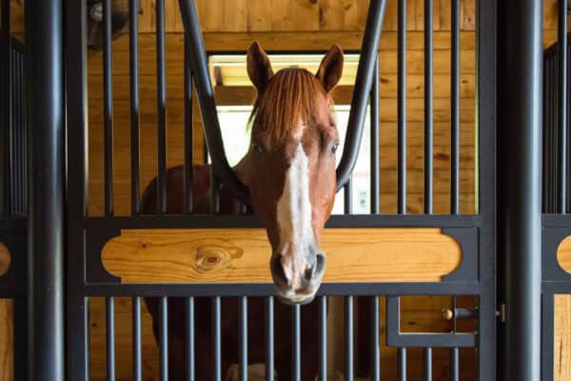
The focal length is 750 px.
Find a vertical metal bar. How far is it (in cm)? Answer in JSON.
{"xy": [187, 130], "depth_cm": 217.1}
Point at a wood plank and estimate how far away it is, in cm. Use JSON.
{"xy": [256, 254], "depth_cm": 217.6}
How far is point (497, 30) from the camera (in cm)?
222.3
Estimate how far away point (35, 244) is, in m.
2.157
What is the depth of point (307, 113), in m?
1.993
